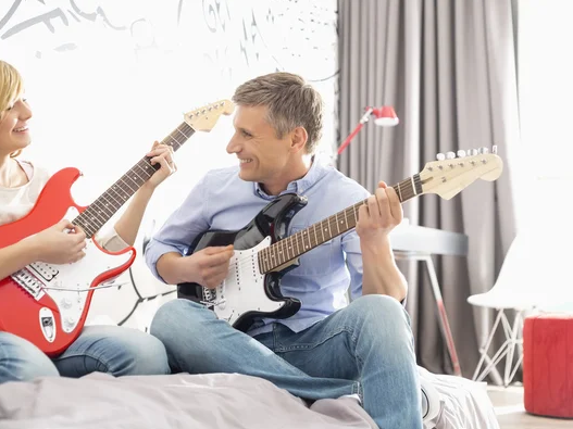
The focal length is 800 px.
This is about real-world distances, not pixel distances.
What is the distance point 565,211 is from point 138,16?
1898 mm

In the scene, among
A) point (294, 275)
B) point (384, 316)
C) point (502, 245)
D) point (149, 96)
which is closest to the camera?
point (384, 316)

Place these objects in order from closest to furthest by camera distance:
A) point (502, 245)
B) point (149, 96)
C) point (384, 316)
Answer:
point (384, 316) → point (149, 96) → point (502, 245)

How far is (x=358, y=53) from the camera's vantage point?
142 inches

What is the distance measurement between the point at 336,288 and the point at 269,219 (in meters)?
0.21

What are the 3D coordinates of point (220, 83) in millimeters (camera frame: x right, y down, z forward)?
(-245, -486, 2944)

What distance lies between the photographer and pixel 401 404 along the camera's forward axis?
4.06 ft

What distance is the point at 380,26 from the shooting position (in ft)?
11.6

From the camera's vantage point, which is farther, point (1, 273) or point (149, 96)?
point (149, 96)

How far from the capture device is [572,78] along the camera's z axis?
3295mm

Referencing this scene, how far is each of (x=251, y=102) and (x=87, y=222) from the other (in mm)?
442

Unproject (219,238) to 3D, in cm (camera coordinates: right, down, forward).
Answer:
(-15, 5, 171)

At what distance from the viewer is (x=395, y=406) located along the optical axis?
4.06ft

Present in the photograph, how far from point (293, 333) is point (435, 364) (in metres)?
1.91

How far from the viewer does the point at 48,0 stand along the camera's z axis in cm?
226

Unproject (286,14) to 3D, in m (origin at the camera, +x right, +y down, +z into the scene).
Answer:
(0.00, -0.83, 3.32)

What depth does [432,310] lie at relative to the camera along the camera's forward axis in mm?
3382

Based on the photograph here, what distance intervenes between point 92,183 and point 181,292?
0.81 meters

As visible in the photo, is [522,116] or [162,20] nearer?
[162,20]

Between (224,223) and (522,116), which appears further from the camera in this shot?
(522,116)

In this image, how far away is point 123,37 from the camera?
2530 millimetres

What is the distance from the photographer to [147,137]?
261cm

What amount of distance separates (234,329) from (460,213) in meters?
2.11
